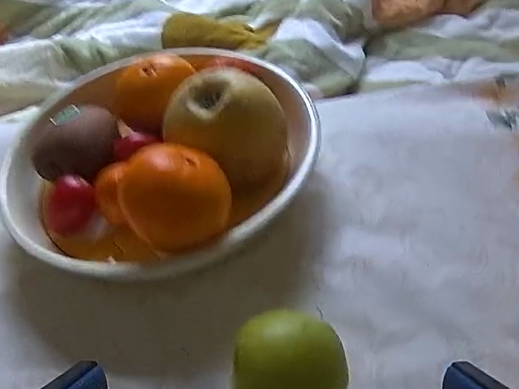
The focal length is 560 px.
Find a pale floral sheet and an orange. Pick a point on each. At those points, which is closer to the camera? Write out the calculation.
Pale floral sheet: at (493, 223), depth ≈ 30.1 cm
Orange: at (173, 193), depth ≈ 25.5 cm
Compare the depths: 25.5 < 30.1
Answer: orange
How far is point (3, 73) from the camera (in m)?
0.742
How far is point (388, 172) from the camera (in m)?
0.333
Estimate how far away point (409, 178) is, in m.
0.329
